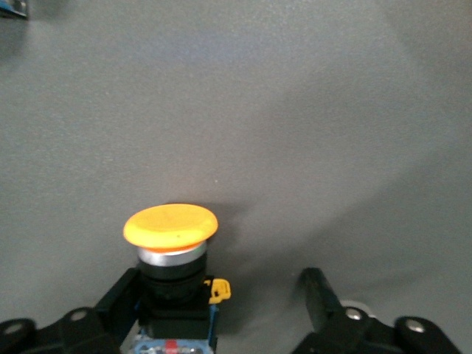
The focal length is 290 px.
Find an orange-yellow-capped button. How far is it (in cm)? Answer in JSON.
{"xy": [166, 228], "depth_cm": 11.5}
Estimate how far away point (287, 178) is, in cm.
13.9
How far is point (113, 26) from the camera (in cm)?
12.7
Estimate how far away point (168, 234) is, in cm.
11.2
